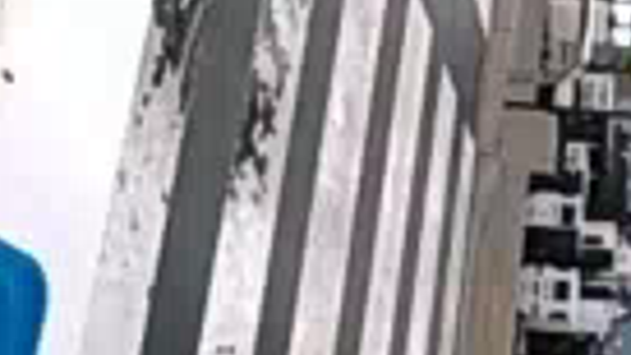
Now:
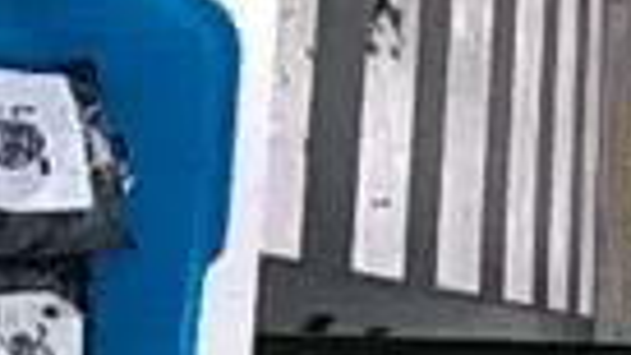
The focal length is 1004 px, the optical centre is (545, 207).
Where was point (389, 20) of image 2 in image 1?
[253, 167]
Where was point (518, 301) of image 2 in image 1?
out of view
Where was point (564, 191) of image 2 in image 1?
[421, 340]
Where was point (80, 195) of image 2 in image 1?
out of view
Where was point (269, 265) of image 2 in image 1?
out of view
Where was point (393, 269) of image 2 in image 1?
out of view
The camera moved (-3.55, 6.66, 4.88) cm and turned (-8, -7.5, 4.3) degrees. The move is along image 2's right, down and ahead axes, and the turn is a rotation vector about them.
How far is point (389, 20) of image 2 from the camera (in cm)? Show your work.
Same point in image 1: (253, 167)
Lens distortion: small
Corrected for the turn = (253, 167) rotated by (8, 7.5, -4.3) degrees = (381, 45)
Parallax in y = 45 - 20 = 25 px
Pixels from centre = 45 - 207 = -162 px
Depth = (focal length * move down - pixels from centre * move ahead) / parallax = (1004 * 6.66 - (-162) * 4.88) / 25 = (6686.64 - (-790.56)) / 25 = 7477.2 / 25 = 299.1 cm
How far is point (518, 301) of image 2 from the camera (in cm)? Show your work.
Same point in image 1: out of view, so can't triangulate
Depth by eye ~ 463.7 cm
